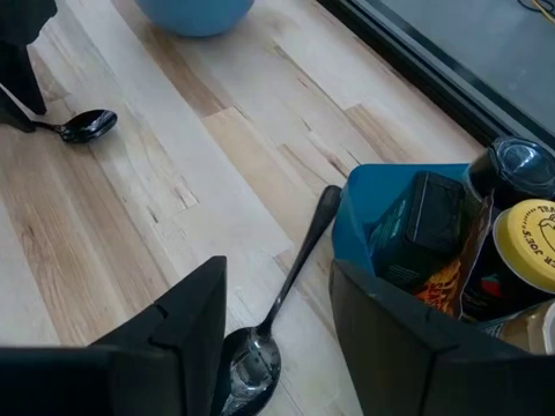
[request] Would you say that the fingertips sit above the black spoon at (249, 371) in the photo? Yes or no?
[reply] Yes.
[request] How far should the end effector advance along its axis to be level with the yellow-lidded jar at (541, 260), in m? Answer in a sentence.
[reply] The approach depth from the fingertips to the yellow-lidded jar at (541, 260) is about 0.066 m.
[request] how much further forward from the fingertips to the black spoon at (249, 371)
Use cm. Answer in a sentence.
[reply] Moving straight along its axis, the tool tip reaches the level of the black spoon at (249, 371) after 7.9 cm.
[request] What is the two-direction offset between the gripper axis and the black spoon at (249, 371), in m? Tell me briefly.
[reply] Go 0.008 m left and 0.112 m down.
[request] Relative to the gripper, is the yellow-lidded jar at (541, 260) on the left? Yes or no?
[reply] No.
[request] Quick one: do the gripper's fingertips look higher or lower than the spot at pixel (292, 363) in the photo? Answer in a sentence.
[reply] The gripper's fingertips are higher in the photo.
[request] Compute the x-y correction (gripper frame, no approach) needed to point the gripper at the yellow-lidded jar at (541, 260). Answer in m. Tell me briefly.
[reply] You'd move 0.133 m right and 0.031 m down.
